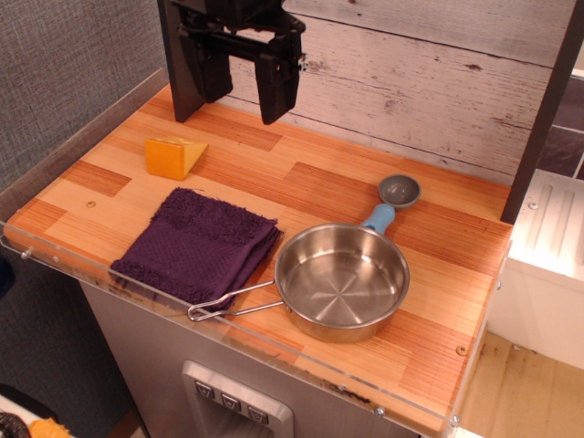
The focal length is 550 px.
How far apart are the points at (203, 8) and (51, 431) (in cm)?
25.3
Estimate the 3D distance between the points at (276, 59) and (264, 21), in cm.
2.3
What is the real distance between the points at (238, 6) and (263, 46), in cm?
2.9
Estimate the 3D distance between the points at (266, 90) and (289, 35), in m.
0.04
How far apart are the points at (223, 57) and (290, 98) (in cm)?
6.0
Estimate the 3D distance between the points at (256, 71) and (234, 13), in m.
0.04
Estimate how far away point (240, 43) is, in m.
0.35
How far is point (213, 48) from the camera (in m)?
0.36
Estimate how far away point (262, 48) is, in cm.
33.8
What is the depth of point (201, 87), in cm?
38.1
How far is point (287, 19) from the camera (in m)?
0.32
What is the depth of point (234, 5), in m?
0.32
